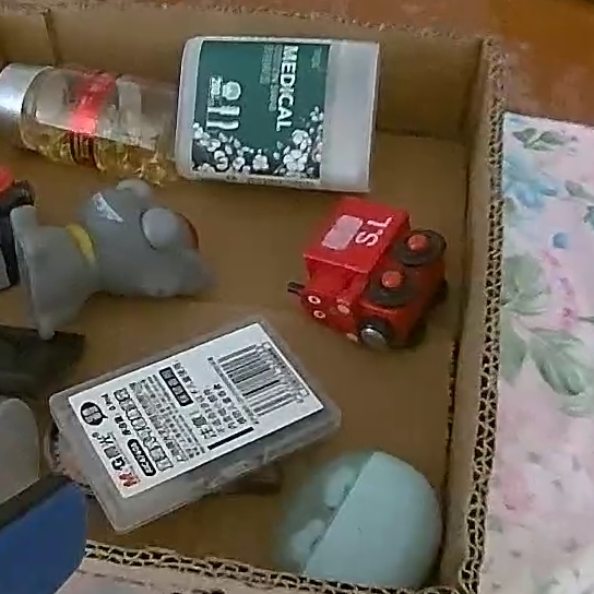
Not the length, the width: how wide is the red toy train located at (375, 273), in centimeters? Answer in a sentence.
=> For the red toy train located at (375, 273), the width is 5.0 cm.
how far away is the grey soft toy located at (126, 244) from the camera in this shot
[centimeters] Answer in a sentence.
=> In camera coordinates, the grey soft toy located at (126, 244) has a depth of 29.2 cm.
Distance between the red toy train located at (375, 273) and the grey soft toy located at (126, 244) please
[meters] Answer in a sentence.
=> Measured point to point, the red toy train located at (375, 273) and the grey soft toy located at (126, 244) are 0.092 m apart.
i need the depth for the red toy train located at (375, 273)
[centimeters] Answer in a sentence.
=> From where the picture was taken, the red toy train located at (375, 273) is about 29.8 cm away.
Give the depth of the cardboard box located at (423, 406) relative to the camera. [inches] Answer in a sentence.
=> The cardboard box located at (423, 406) lies at roughly 11.7 in from the camera.
